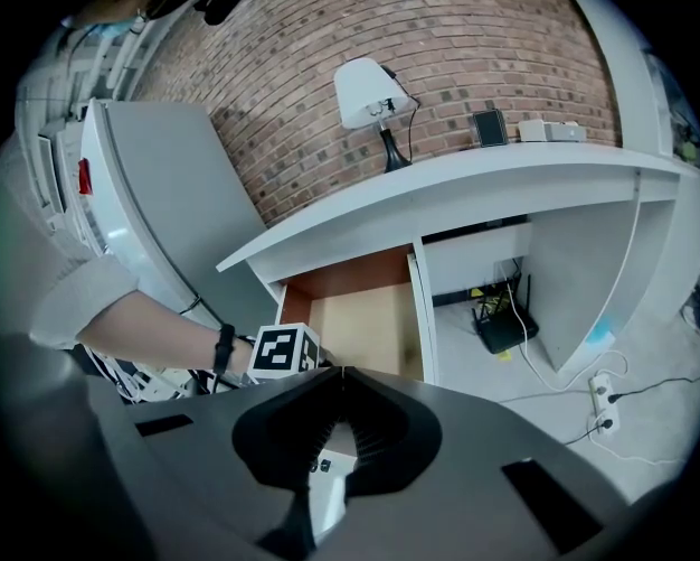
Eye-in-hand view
How far away from the viewer does the spot at x=401, y=164 sit (inches)? Roughly is fine. Digits only. 18
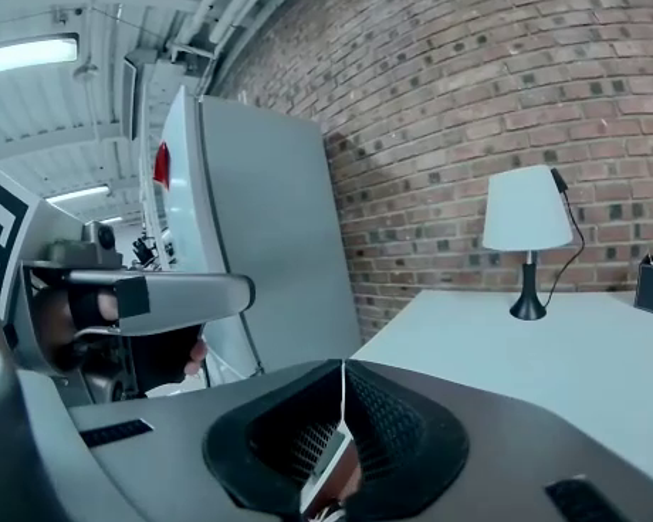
How far away from the viewer does the spot at x=271, y=275 sit (inches)? Roughly is fine. Digits only. 26
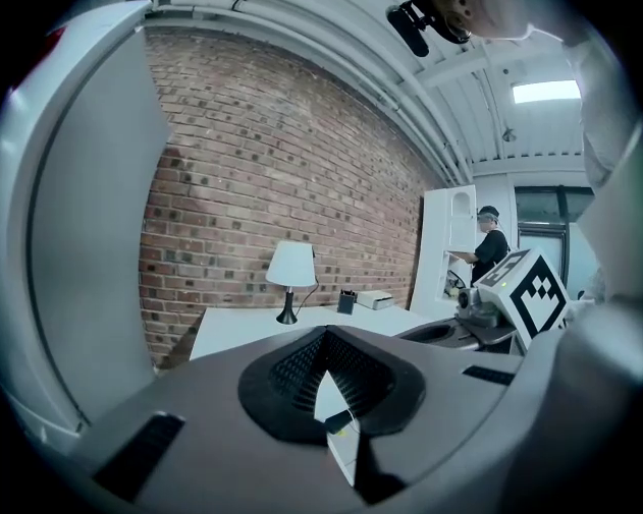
How far away from the viewer does the spot at x=285, y=304 sit (inches)? Roughly is fine. Digits only. 27
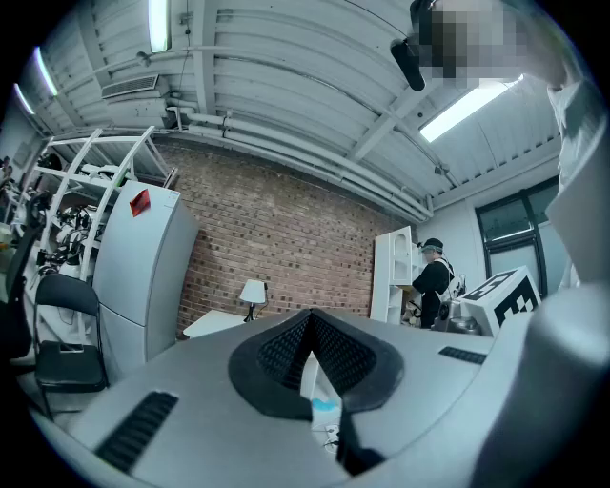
How far away from the viewer does the spot at x=323, y=129 sit (inches)? Roughly is fine. Digits only. 61
